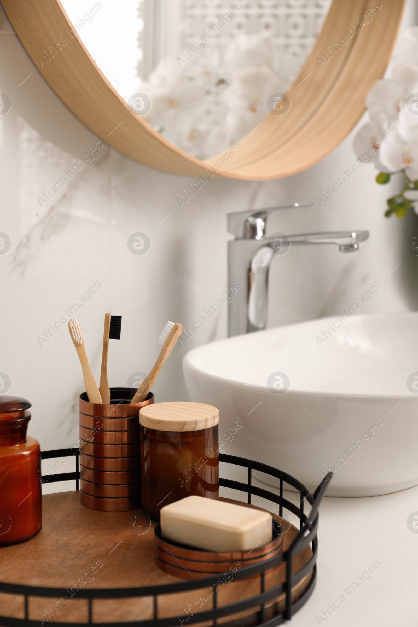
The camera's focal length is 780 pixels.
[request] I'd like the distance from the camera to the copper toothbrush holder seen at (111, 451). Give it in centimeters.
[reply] Estimated at 70.3 cm.
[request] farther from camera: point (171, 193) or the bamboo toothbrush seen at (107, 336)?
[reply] It's point (171, 193).
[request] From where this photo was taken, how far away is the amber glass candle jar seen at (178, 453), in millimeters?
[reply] Somewhere near 661 mm.
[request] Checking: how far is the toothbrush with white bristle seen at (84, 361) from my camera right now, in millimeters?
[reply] Close to 708 mm.
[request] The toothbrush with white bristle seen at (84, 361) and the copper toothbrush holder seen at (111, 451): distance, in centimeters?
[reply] ~8.5 cm
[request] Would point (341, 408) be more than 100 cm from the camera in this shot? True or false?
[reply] False.
